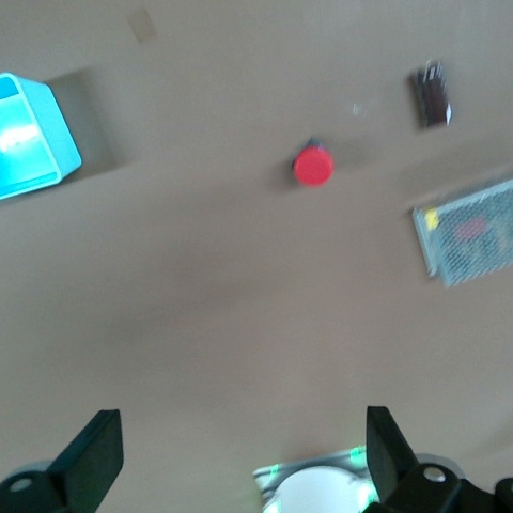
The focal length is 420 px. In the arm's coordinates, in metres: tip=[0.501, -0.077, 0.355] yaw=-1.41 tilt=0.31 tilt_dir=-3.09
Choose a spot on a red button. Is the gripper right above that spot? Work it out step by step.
Red button: pixel (313, 166)
Going straight down, the gripper lands at: (272, 196)
Error right in the picture: about 0.044 m
Error up in the picture: about 0.048 m
Picture right, in the arm's axes = (cos(yaw), sin(yaw)) = (cos(-1.41), sin(-1.41)) = (0.160, -0.987)
Picture up, in the arm's axes = (-sin(yaw), cos(yaw)) = (0.987, 0.160)
Move = error right * picture right + error up * picture up = 0.044 * (0.160, -0.987) + 0.048 * (0.987, 0.160) = (0.054, -0.036) m
Target = tip + move = (0.501, -0.077) + (0.054, -0.036) = (0.555, -0.113) m
Length of the move = sqrt(0.054^2 + (-0.036)^2) = 0.065 m
Lined up (within 0.02 m)? 0.065 >= 0.02, so no
